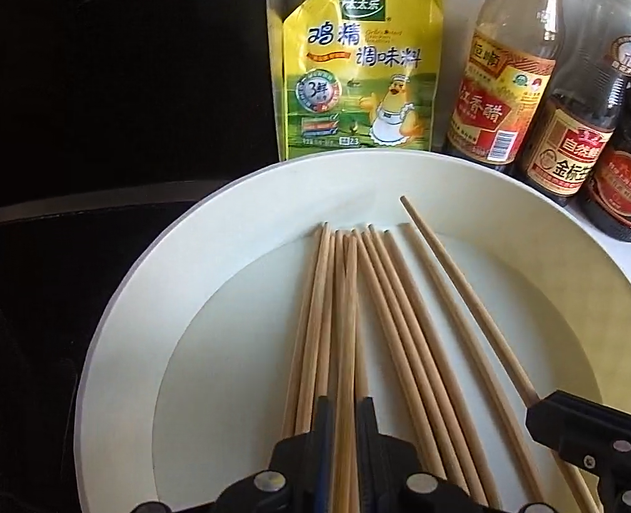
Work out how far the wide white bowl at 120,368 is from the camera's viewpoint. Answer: 15.6 centimetres
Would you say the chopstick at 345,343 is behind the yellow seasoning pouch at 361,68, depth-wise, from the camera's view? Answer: No
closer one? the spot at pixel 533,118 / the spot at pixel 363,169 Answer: The spot at pixel 363,169
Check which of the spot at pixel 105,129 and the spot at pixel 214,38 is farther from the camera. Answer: The spot at pixel 105,129
